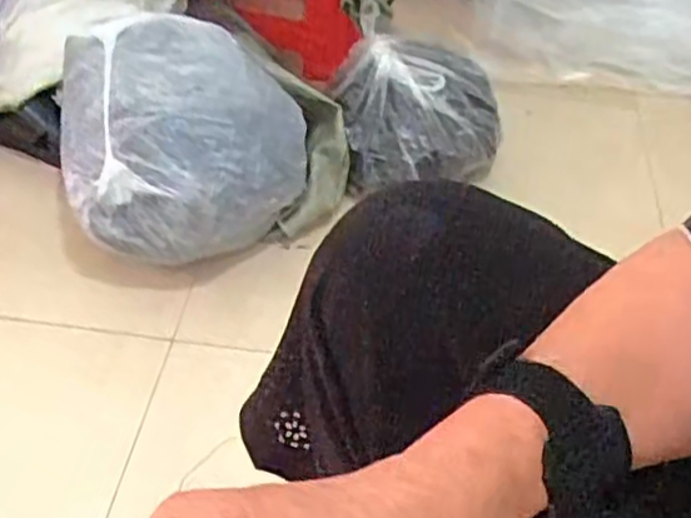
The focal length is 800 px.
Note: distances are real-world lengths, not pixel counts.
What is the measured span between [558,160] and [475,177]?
0.13 metres

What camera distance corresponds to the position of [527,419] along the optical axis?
0.25 metres

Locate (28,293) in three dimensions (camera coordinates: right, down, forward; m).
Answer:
(-0.368, 0.040, 0.958)

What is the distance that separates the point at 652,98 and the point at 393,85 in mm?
422

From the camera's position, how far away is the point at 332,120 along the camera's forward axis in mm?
1080

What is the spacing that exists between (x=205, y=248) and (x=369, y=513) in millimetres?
756

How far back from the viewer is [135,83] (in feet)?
3.12

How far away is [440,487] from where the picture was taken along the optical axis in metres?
0.22

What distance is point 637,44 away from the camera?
47.61 inches

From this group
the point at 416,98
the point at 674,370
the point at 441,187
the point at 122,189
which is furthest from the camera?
the point at 416,98

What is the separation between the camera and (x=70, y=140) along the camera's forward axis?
98.2 centimetres

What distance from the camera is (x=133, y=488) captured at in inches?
31.32

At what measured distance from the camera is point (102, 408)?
856 millimetres

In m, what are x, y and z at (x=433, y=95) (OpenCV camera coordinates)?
(0.118, -0.218, 1.062)

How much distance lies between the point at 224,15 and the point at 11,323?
0.62 meters

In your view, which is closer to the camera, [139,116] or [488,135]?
[139,116]

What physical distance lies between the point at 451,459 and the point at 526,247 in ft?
0.61

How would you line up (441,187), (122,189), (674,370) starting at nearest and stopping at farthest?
(674,370), (441,187), (122,189)

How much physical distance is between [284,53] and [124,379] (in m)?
0.64

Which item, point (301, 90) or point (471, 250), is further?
point (301, 90)

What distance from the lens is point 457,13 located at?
1303 mm

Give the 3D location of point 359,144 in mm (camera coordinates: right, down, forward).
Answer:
(20, -153, 1072)

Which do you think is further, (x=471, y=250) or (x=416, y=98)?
(x=416, y=98)
